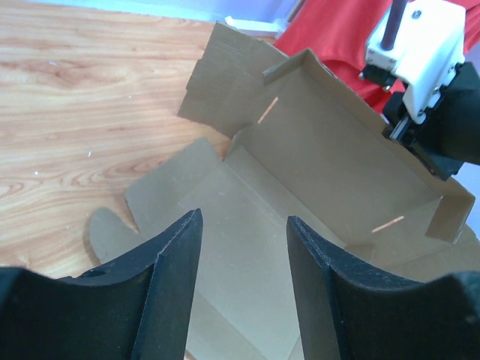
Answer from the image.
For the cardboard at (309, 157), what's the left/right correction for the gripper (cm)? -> From here, 9.6 cm right.
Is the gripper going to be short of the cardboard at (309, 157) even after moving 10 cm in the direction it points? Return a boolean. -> True
